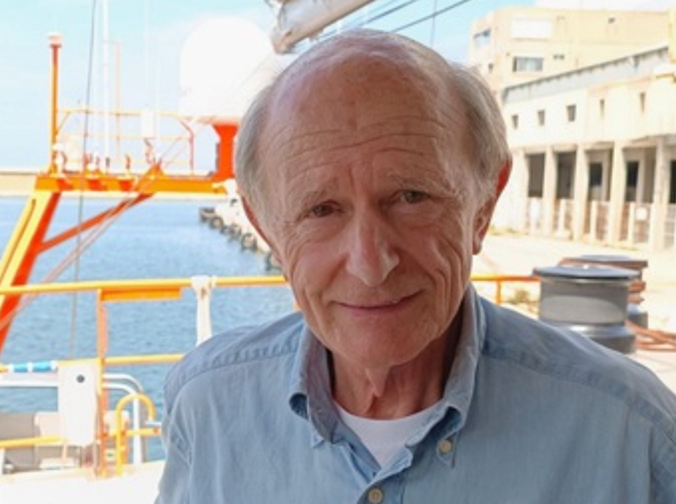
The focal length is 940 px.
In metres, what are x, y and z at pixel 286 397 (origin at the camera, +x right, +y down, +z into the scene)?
(-0.07, 0.20, 1.27)

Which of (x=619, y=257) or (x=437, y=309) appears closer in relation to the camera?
(x=437, y=309)

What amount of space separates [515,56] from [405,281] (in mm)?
58987

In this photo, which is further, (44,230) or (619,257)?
(44,230)

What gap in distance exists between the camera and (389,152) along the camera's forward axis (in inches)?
46.0

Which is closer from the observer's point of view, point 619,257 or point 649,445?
point 649,445

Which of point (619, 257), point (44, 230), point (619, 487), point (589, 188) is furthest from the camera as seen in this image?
point (589, 188)

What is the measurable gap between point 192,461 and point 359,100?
22.2 inches

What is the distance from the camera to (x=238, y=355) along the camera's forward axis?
137 cm

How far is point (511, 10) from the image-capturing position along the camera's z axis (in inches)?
2254

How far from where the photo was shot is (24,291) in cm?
528

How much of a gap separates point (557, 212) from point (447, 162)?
4073cm

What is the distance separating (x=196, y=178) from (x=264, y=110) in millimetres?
10043

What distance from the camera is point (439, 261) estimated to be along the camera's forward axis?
1.17 meters

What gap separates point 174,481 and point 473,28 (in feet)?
202

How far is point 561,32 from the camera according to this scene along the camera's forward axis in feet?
193

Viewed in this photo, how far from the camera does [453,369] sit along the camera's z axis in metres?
1.18

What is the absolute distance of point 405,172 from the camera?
46.0 inches

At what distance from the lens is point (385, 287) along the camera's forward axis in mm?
1163

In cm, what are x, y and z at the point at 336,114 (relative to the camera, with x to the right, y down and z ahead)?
(0, -17, 119)

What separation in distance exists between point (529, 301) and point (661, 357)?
1070 cm

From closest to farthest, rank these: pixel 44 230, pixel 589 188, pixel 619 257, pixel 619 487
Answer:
pixel 619 487, pixel 619 257, pixel 44 230, pixel 589 188

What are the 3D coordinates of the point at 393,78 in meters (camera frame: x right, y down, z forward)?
(0.07, -0.21, 1.19)
